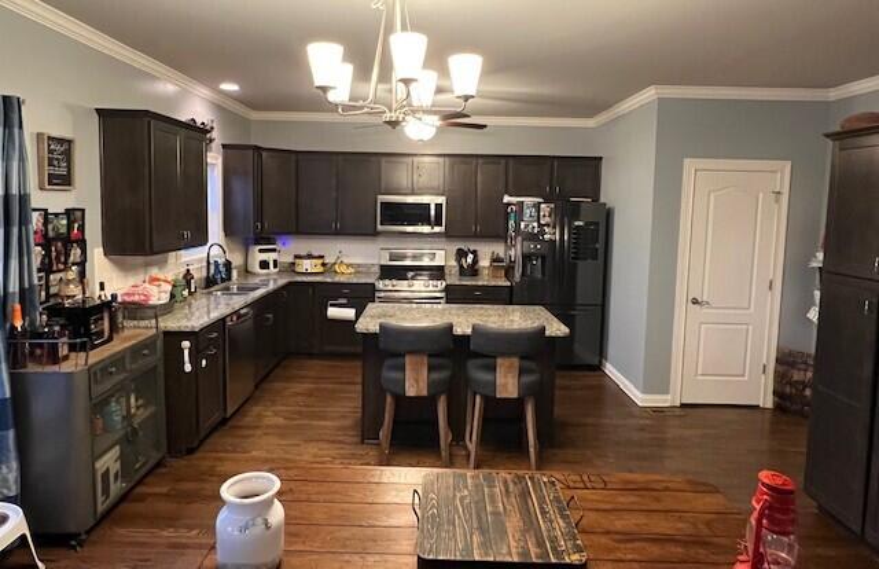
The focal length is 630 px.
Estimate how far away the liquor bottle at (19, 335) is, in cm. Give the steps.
Edge pixels: (18, 302), (18, 369)
Actual size ≈ 30.8 cm
Size in the image = 369 − 302 = 67 px
Distance = focal length × actual size ÷ size in the image = 630 × 30.8 ÷ 67 = 289.6 cm
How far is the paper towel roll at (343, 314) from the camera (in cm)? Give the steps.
Edge pixels: (326, 312), (356, 315)
Actual size ≈ 28.5 cm
Size in the image = √((356 − 326)² + (315 − 312)²) = 30 px
Distance = focal length × actual size ÷ size in the image = 630 × 28.5 ÷ 30 = 598.5 cm
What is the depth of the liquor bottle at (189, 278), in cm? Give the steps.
Edge pixels: (186, 266), (194, 292)
Actual size ≈ 22.3 cm
Size in the image = √((194 − 186)² + (292 − 266)²) = 27 px
Distance = focal length × actual size ÷ size in the image = 630 × 22.3 ÷ 27 = 520.3 cm
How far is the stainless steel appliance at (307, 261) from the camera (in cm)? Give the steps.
Edge pixels: (292, 263), (326, 263)
Actual size ≈ 38.0 cm
Size in the image = 326 − 292 = 34 px
Distance = focal length × actual size ÷ size in the image = 630 × 38.0 ÷ 34 = 704.1 cm
